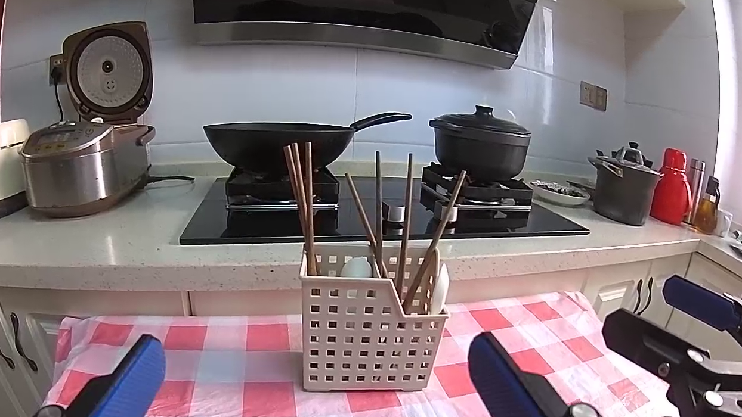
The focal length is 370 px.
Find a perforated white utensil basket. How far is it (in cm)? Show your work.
Location: (359, 341)
Opposite edges: (302, 317), (446, 316)
Apparent span = sqrt((446 - 302)**2 + (317 - 316)**2) = 144 px
Actual span ~ 14.2 cm
Depth = focal length * actual span / apparent span = 370 * 14.2 / 144 = 36.5 cm
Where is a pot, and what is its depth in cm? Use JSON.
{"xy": [482, 145], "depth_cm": 69.7}
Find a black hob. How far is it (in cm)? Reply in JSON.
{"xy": [214, 223], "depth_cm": 60.3}
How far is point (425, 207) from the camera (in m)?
0.727
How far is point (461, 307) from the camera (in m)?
0.555
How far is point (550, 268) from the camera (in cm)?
55.0
